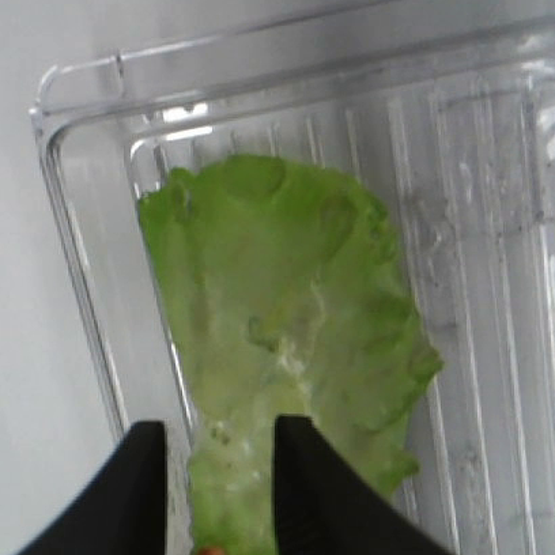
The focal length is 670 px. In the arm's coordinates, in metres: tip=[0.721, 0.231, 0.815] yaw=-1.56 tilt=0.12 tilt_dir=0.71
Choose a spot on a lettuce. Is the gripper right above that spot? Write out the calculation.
Lettuce: pixel (287, 302)
Spot straight below the gripper: (224, 373)
Gap right in the image: about 0.014 m
Gap up in the image: about 0.018 m
Image right, in the arm's axes = (cos(yaw), sin(yaw)) = (cos(-1.56), sin(-1.56)) = (0.011, -1.000)
Image up, in the arm's axes = (-sin(yaw), cos(yaw)) = (1.000, 0.011)
Move = gap right * image right + gap up * image up = 0.014 * (0.011, -1.000) + 0.018 * (1.000, 0.011) = (0.018, -0.014) m
New position = tip + move = (0.721, 0.231) + (0.018, -0.014) = (0.739, 0.217) m
Distance to move = sqrt(0.018^2 + (-0.014)^2) = 0.023 m
Lined up (within 0.02 m)? 0.023 >= 0.02, so no
